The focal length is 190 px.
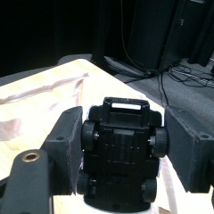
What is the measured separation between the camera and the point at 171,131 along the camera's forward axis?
9.0 cm

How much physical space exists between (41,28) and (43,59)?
0.239 meters

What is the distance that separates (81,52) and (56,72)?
1155mm

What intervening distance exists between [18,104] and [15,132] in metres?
0.252

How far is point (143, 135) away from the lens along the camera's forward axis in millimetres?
91

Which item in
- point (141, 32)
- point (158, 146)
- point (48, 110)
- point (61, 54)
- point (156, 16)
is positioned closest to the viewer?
point (158, 146)

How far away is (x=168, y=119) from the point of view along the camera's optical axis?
0.305ft

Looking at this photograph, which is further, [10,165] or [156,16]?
[156,16]

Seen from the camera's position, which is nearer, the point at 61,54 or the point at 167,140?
the point at 167,140

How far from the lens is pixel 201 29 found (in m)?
1.758

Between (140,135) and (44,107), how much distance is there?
234 millimetres

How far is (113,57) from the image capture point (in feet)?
5.560

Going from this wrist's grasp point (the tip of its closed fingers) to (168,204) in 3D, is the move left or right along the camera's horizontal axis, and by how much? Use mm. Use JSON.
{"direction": "right", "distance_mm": 73}

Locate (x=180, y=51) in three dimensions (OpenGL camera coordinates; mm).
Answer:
(667, 506, -1751)

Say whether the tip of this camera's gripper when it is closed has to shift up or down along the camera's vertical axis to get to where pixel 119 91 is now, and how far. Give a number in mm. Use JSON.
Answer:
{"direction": "up", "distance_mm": 51}

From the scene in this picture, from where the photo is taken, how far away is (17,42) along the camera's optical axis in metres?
1.319

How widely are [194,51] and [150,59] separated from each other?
614 millimetres

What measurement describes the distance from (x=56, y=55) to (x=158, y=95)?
2.877 ft

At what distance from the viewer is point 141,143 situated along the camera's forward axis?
9.1 cm

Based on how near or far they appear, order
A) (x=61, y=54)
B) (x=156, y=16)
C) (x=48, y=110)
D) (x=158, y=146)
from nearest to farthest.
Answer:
(x=158, y=146), (x=48, y=110), (x=156, y=16), (x=61, y=54)

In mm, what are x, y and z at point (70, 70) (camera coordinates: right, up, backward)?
(-112, 112, -605)

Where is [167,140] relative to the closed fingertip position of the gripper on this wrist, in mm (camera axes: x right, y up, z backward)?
(20, -10, 19)

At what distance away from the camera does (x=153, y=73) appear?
5.486 feet

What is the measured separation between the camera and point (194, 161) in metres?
0.070

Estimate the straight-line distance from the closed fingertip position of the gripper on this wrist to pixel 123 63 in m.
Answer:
1.655

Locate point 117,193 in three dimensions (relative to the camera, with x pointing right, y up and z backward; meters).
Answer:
(0.005, -0.043, -0.097)

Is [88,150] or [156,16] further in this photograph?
[156,16]
